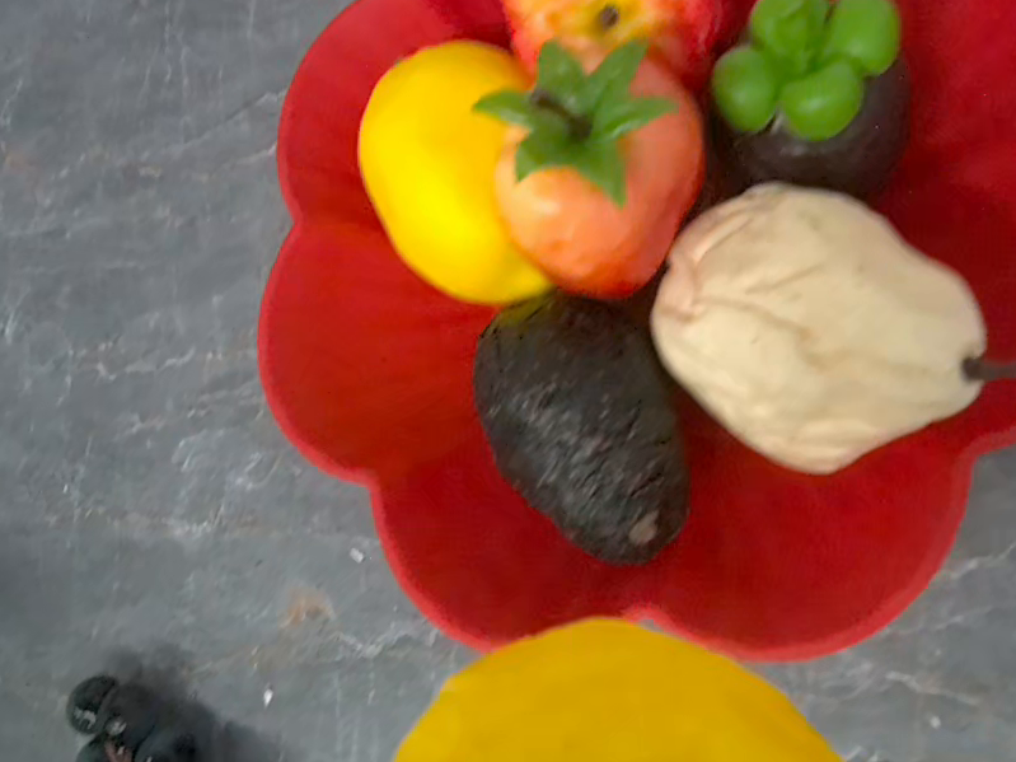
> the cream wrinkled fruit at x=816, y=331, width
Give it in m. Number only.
0.078
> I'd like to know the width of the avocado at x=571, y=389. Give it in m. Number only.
0.050
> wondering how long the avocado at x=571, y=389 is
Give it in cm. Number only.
7.3
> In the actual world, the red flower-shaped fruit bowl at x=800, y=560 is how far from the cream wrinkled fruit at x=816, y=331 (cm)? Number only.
5.9
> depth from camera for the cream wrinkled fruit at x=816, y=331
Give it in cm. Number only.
19.8
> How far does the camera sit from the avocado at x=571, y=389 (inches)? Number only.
8.7
